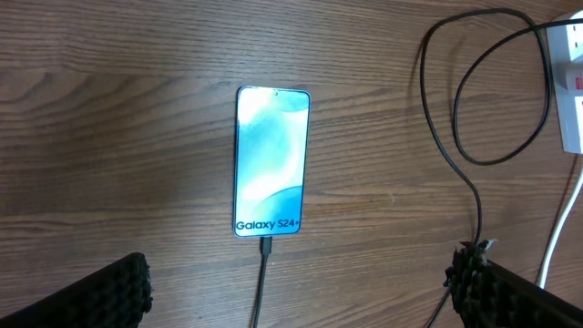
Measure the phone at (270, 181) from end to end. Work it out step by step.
Physical size ~ 15.8 cm
Edge pixels: (268, 235), (274, 88)
Size in the image = sqrt((274 - 268)**2 + (235 - 88)**2) = 147 px
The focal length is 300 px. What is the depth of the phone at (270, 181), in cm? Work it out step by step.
Depth = focal length * physical size / size in the image = 300 * 15.8 / 147 = 32.2 cm
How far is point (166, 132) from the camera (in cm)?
28.1
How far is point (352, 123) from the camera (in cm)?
34.1
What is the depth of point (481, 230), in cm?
44.6
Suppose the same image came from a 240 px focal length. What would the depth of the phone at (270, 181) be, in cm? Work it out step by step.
Depth = focal length * physical size / size in the image = 240 * 15.8 / 147 = 25.8 cm
